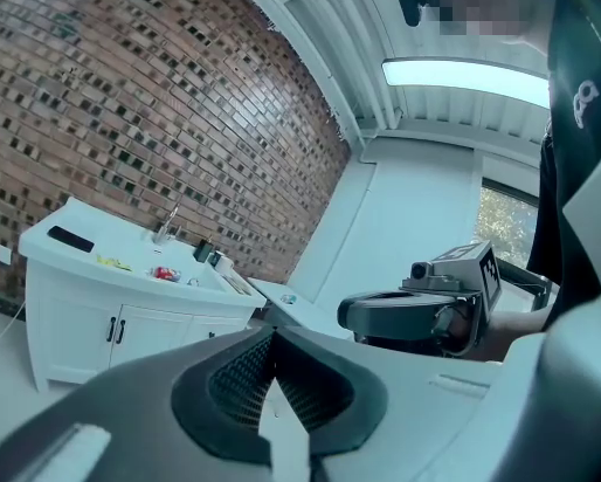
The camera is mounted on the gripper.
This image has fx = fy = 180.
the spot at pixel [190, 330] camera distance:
0.64 m
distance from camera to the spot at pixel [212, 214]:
1.03 m
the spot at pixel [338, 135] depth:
1.73 m
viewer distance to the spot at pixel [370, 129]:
1.79 m
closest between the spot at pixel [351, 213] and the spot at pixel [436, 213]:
the spot at pixel [436, 213]
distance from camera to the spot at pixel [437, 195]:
1.41 m
